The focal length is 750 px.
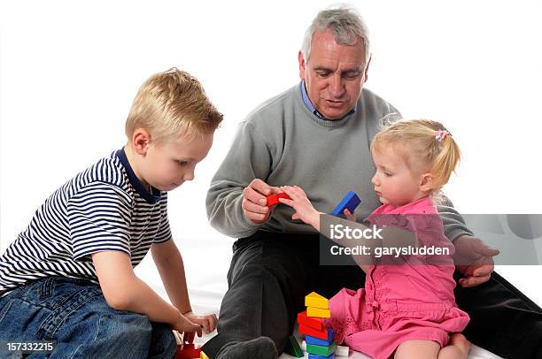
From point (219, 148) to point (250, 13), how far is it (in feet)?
1.84

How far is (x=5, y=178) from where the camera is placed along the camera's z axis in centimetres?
291

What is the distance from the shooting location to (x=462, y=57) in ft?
10.1

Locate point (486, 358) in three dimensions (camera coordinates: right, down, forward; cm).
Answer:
(54, 45, 186)

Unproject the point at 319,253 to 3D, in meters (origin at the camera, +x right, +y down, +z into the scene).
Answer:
(0.14, 0.21, 2.15)

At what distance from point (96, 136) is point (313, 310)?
1529 millimetres

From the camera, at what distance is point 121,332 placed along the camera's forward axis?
63.3 inches

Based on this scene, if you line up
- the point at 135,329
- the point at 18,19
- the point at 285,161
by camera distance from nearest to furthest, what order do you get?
the point at 135,329 < the point at 285,161 < the point at 18,19

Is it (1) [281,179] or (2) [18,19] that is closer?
(1) [281,179]

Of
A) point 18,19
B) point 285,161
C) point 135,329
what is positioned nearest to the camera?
point 135,329

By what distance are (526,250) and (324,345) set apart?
1.14 meters

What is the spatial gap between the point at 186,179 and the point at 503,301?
87 cm

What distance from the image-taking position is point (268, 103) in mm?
2244

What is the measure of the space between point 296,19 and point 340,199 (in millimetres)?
1074

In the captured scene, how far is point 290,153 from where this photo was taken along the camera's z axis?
2184 mm

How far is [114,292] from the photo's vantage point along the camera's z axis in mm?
1611

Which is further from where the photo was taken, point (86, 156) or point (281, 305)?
point (86, 156)

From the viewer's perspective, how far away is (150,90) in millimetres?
1719

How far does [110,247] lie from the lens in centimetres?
162

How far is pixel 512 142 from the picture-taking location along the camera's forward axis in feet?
10.3

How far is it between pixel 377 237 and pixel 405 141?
0.81 feet

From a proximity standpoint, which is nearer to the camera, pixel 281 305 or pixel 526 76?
pixel 281 305

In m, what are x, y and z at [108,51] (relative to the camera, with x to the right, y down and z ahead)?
(-0.65, -0.51, 3.00)
